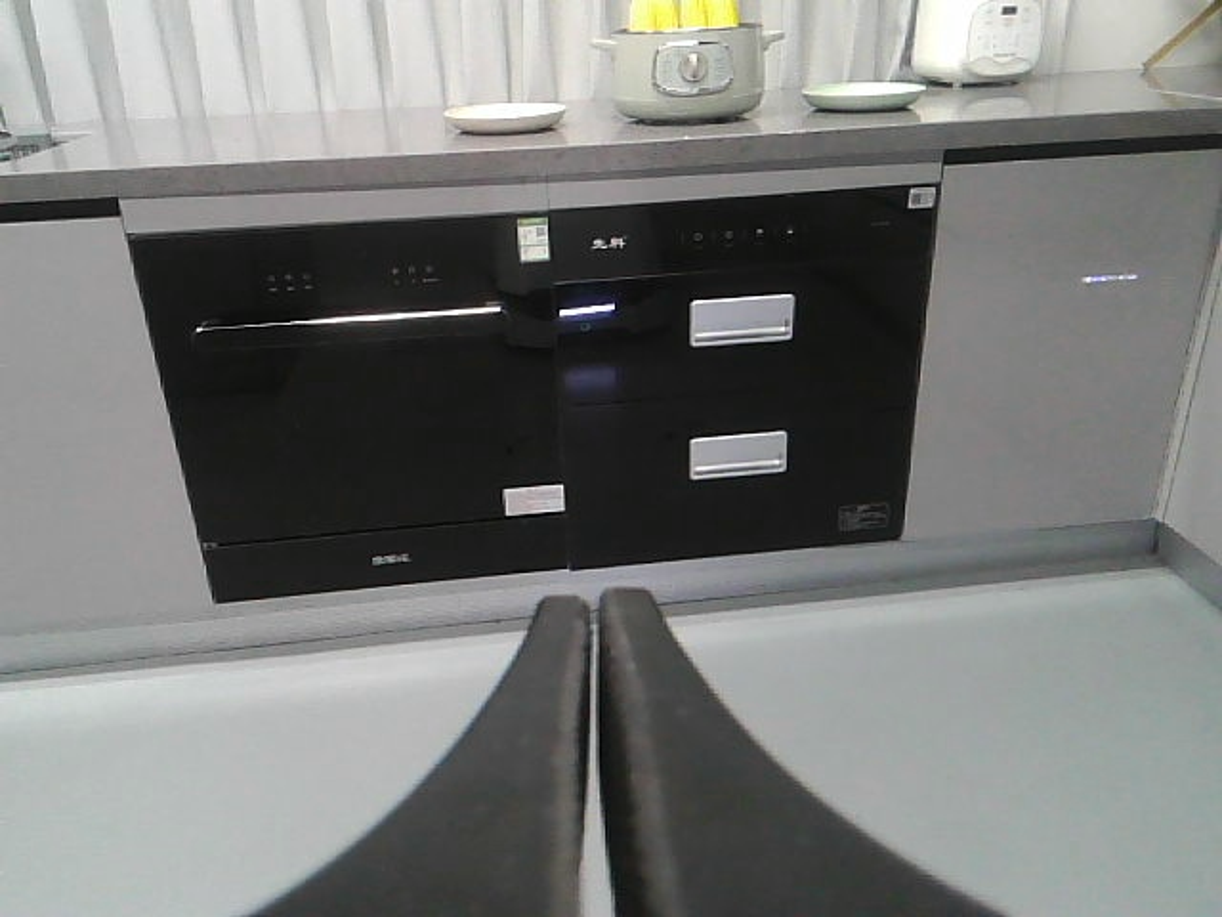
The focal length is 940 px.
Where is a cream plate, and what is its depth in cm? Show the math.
Position in the image: (503, 115)
Edge pixels: (445, 118), (560, 118)
Apparent size = 560 − 445 = 115 px
Physical size ≈ 17.7 cm
Depth = focal length × physical size / apparent size = 940 × 17.7 / 115 = 144.7 cm
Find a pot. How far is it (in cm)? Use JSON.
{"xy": [680, 75], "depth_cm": 140.9}
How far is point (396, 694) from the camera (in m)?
1.515
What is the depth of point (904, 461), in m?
1.615
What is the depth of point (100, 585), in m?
1.532
